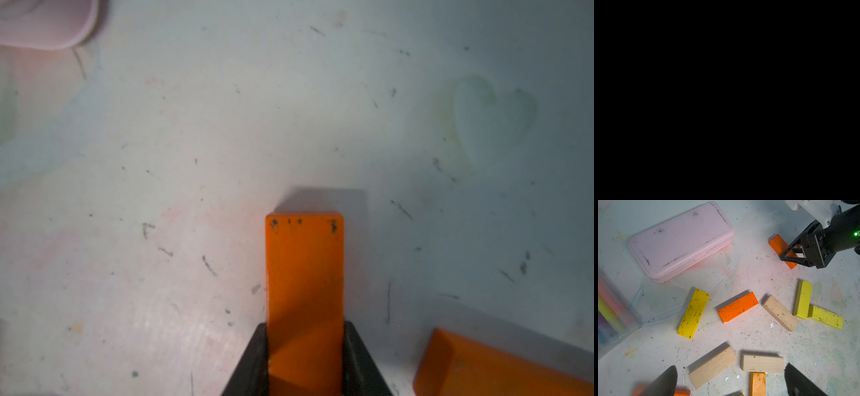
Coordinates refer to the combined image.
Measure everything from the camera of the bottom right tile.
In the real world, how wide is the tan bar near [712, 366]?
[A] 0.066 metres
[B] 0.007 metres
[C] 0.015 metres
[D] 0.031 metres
D
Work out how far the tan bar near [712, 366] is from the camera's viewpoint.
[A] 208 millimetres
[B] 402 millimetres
A
